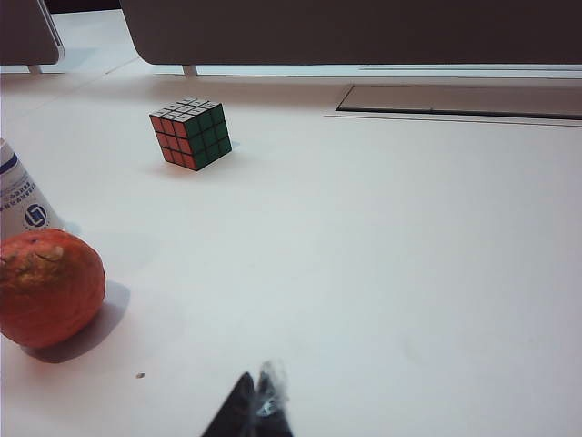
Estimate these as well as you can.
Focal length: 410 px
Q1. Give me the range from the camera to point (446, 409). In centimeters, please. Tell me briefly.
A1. Point (446, 409) lies at roughly 21.8cm from the camera.

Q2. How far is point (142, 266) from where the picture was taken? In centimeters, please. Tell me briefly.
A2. The range from the camera to point (142, 266) is 34.1cm.

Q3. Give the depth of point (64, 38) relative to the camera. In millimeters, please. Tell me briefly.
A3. From where the picture was taken, point (64, 38) is about 1201mm away.

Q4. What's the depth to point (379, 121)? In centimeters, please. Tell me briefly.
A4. Point (379, 121) sits 51.5cm from the camera.

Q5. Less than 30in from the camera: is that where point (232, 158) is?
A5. yep

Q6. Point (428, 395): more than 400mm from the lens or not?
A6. nope

